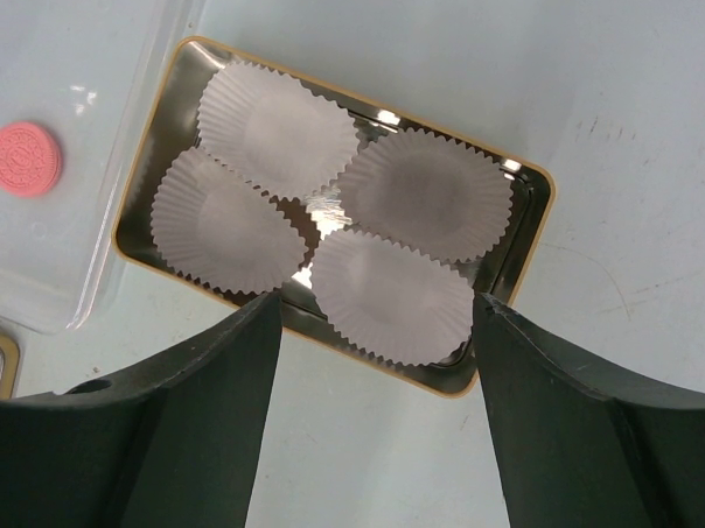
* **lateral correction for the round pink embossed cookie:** 20.9cm left
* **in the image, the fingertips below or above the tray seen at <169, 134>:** below
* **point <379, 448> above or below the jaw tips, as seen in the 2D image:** below
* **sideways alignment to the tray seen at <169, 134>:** 10.5cm left
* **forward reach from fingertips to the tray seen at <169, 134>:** 11.1cm
